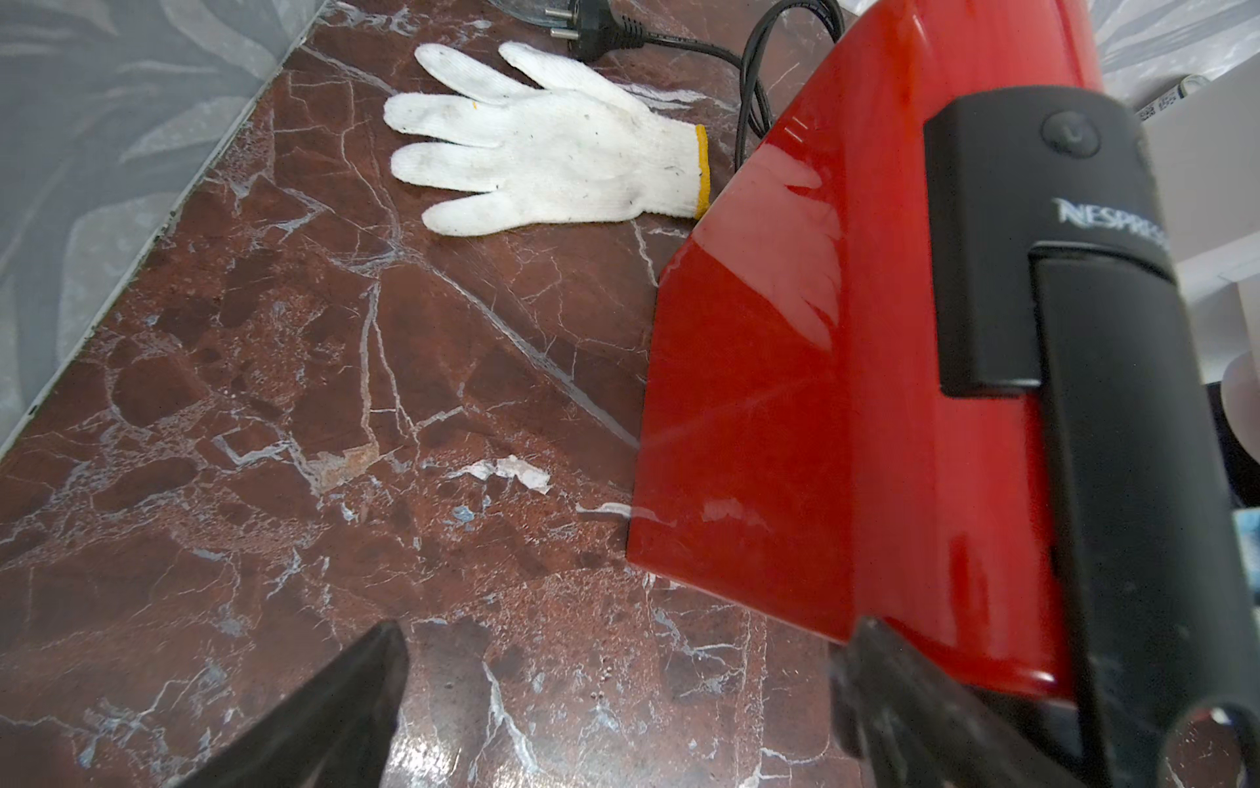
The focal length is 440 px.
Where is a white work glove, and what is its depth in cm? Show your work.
Location: (566, 152)
Opposite edges: (541, 52), (551, 223)
Apparent size = √((551 − 541)² + (223 − 52)²) = 171 px
Physical size ≈ 11.8 cm
Depth = focal length × physical size ÷ apparent size = 440 × 11.8 ÷ 171 = 30.4 cm
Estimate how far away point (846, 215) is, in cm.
13.5
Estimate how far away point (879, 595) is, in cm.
10.0
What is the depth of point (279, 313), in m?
0.240
